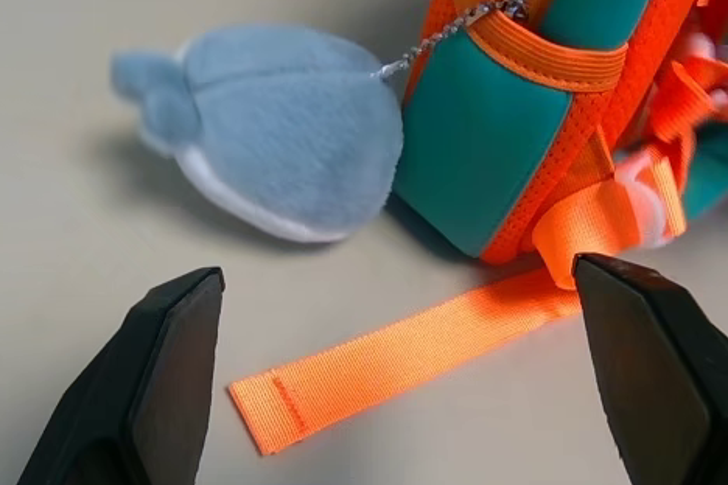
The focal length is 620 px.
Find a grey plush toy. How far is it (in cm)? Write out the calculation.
Pixel: (277, 117)
Opposite edges: (142, 133), (400, 133)
Size in pixels = 400 - 142 = 258 px
Real size ≈ 9.3 cm
Distance = focal length × real size / size in pixels = 620 × 9.3 / 258 = 22.3 cm
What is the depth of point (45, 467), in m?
0.072
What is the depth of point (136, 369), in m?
0.087
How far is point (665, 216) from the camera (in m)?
0.214
